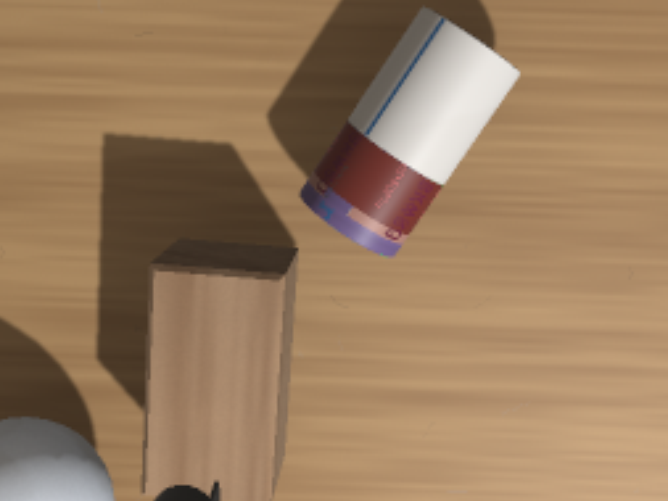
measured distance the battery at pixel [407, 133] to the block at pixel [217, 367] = 0.065 m
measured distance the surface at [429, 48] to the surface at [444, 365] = 0.081 m
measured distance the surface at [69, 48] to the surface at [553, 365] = 0.139 m
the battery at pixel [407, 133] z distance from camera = 0.198 m
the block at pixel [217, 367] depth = 0.207 m
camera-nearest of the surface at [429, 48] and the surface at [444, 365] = The surface at [429, 48]
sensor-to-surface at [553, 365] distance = 0.233 m
